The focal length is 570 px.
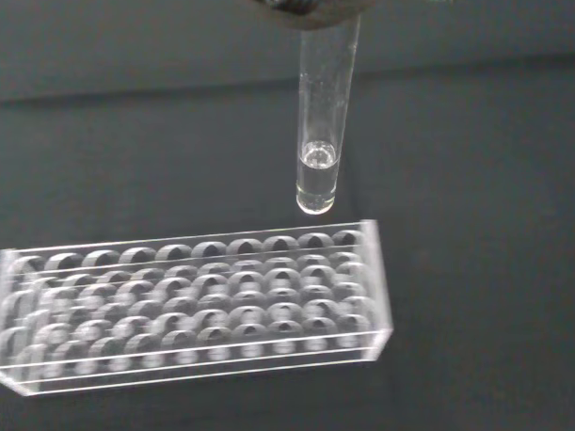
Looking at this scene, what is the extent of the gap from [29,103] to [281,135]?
0.24 metres

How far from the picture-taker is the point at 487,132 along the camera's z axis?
52.8 cm

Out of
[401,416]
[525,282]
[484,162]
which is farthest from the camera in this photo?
[484,162]

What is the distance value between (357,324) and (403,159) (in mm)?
162

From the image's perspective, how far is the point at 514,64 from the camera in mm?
568

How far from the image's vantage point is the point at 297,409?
16.09 inches

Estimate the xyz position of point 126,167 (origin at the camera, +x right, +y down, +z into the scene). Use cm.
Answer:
(-14.2, -4.3, 51.0)

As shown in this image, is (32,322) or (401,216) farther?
(401,216)

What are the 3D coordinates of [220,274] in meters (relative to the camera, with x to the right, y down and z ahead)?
(-0.053, 0.047, 0.455)

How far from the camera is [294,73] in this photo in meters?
0.56

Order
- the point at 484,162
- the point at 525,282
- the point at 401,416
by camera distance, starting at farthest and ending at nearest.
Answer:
the point at 484,162 > the point at 525,282 > the point at 401,416

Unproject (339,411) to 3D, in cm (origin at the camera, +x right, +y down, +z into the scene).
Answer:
(3.7, 13.9, 40.9)

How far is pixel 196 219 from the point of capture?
48.4cm

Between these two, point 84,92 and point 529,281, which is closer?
point 529,281

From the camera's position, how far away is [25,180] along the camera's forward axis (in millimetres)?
504

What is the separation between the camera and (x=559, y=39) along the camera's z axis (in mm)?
585

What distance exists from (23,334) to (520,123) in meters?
0.45

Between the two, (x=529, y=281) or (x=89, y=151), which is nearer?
(x=529, y=281)

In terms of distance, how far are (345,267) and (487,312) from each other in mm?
113

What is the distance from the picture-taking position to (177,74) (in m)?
0.56

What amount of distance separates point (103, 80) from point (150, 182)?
0.426 feet

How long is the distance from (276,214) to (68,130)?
0.690ft

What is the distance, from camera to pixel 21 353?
0.40 m
